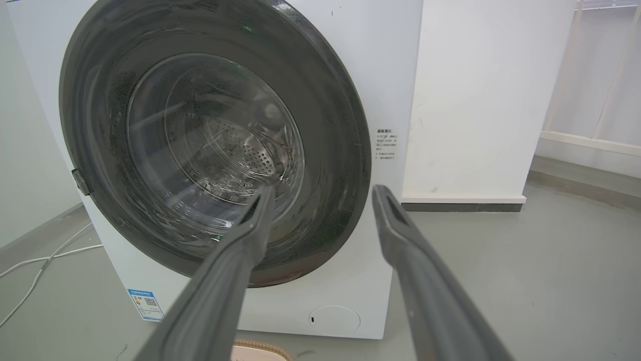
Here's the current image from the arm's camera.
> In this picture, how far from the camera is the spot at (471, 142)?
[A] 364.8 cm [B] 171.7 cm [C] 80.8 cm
[C] 80.8 cm
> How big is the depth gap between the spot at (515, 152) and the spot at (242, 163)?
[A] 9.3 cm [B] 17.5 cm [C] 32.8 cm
[C] 32.8 cm
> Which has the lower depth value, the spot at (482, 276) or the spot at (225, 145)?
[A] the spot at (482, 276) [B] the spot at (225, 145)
[B] the spot at (225, 145)
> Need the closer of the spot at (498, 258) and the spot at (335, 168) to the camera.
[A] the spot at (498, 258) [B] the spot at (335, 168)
[B] the spot at (335, 168)
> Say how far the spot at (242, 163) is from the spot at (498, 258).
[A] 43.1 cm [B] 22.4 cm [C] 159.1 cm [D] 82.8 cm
[D] 82.8 cm
